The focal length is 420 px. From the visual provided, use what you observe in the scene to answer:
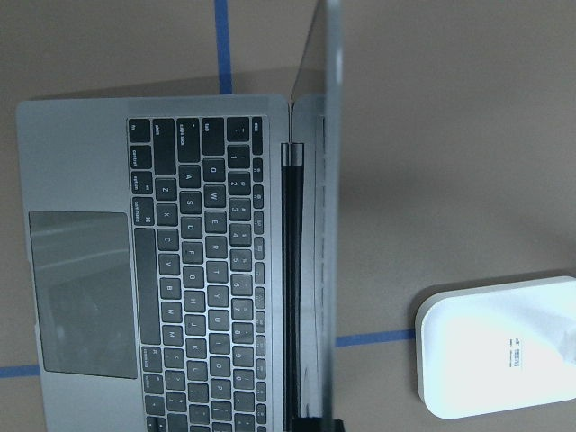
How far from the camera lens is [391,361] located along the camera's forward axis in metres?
0.38

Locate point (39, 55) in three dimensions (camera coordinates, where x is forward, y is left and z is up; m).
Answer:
(0.317, 0.190, 0.124)

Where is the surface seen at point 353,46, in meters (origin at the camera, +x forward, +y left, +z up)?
(0.335, -0.052, 0.137)

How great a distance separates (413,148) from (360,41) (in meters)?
0.10

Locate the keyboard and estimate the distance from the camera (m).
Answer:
(208, 271), 0.325 m

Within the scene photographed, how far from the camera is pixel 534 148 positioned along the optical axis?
0.36 meters

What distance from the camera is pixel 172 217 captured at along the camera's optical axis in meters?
0.32

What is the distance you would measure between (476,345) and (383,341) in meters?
0.08

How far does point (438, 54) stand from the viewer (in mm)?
341

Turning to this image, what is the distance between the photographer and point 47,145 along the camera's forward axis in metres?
0.32

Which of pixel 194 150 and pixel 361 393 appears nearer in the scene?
pixel 194 150

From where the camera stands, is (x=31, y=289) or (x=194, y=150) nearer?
(x=194, y=150)

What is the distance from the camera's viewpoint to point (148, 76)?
32.4cm

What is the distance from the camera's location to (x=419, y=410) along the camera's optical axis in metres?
0.39

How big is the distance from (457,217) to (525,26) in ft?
0.55

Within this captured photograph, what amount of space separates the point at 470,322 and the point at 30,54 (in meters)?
0.42

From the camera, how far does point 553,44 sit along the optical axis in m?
0.35

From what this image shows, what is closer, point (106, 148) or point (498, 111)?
point (106, 148)
